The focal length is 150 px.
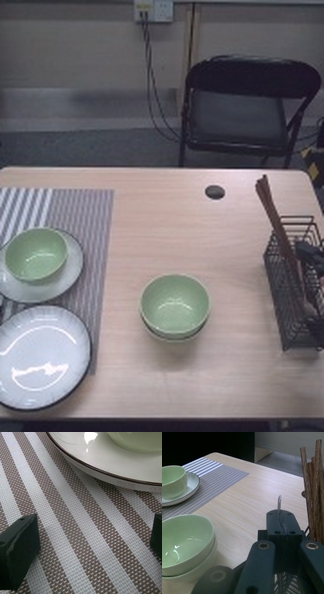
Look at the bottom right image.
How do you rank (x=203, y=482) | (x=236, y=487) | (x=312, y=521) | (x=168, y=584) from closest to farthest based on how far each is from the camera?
(x=312, y=521) < (x=168, y=584) < (x=236, y=487) < (x=203, y=482)

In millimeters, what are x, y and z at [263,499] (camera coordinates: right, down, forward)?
(63, -41, 451)

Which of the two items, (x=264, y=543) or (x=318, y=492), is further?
(x=318, y=492)

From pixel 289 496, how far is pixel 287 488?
0.044 m

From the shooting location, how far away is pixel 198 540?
0.332 meters

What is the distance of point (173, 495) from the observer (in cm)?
48.3

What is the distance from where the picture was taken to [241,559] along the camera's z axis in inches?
12.48

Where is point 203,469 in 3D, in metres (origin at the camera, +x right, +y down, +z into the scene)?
(-0.163, -0.184, 0.648)

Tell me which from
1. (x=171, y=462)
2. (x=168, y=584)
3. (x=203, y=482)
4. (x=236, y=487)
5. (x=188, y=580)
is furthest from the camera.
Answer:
(x=171, y=462)

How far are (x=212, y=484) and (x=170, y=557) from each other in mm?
313

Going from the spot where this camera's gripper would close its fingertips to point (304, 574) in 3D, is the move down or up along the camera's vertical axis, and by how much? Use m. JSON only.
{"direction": "down", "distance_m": 0.024}

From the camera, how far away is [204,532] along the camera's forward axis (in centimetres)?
31.7

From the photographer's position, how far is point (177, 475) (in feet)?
1.734

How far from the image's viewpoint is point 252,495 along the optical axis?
18.67 inches

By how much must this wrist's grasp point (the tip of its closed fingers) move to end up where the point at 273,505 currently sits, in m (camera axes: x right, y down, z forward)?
(0.063, -0.027, 0.315)

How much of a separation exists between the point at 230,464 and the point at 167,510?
12.57 inches

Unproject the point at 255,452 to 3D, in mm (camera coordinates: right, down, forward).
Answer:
(171, -814, 1965)

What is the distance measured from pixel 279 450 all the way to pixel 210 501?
4.891 feet

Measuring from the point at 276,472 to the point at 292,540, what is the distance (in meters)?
0.527

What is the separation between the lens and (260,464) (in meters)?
2.048

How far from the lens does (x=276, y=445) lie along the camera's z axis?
1667 mm

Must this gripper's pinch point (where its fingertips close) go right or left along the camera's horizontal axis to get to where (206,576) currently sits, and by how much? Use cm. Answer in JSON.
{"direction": "left", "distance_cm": 3.9}

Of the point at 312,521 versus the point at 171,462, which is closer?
the point at 312,521

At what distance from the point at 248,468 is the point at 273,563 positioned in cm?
58.9

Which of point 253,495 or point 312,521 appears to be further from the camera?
point 253,495

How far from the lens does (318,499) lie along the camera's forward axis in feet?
0.651

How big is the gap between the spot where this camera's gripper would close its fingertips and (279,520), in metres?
0.011
